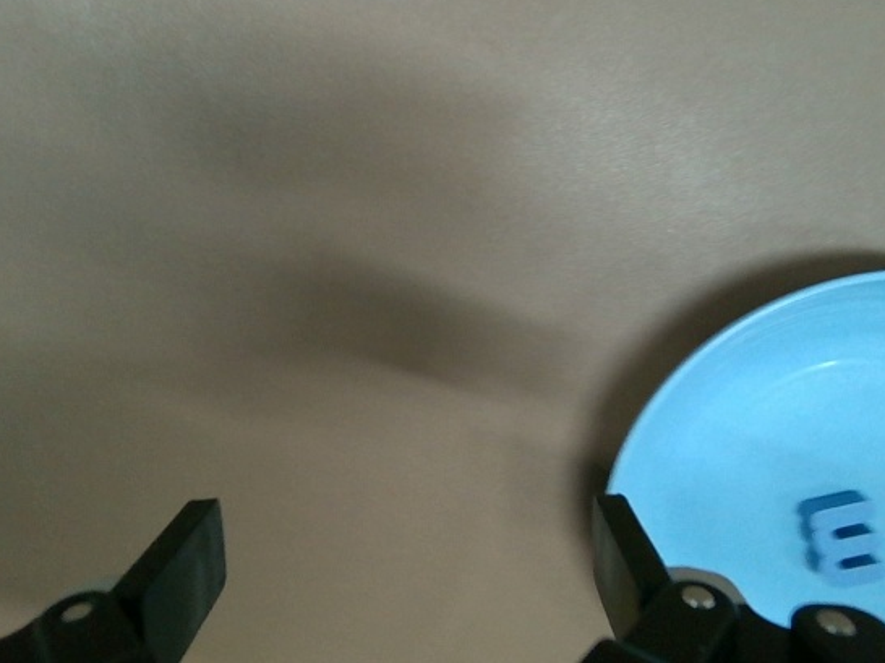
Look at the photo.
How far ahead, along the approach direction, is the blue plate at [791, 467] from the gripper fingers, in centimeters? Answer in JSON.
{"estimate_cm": 7.3}
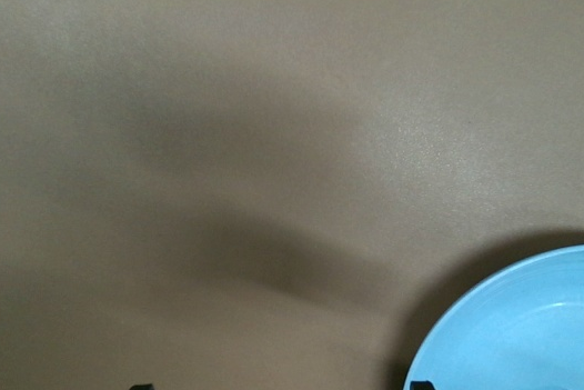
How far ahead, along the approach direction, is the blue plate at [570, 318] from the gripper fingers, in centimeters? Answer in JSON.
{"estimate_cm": 7.1}
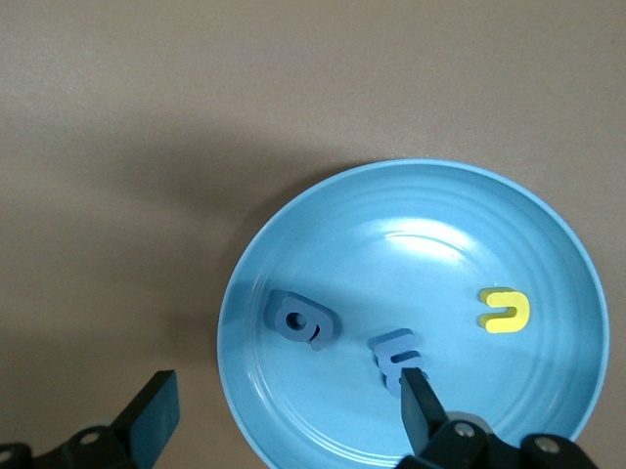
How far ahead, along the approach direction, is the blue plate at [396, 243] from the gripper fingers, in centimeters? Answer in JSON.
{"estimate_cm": 4.4}
